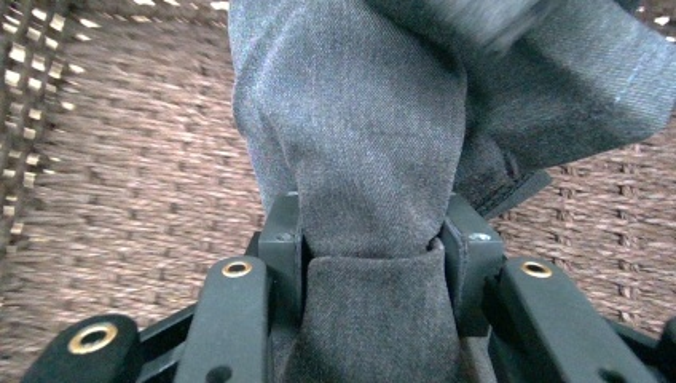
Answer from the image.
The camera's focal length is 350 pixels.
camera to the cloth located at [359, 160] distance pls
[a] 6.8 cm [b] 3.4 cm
a
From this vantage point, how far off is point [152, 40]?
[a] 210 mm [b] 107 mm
a
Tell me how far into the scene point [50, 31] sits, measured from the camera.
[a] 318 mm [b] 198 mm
b
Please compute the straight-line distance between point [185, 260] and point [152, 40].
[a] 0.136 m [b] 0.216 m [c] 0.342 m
a
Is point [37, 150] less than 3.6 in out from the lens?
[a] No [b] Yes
a
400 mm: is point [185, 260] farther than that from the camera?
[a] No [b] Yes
a
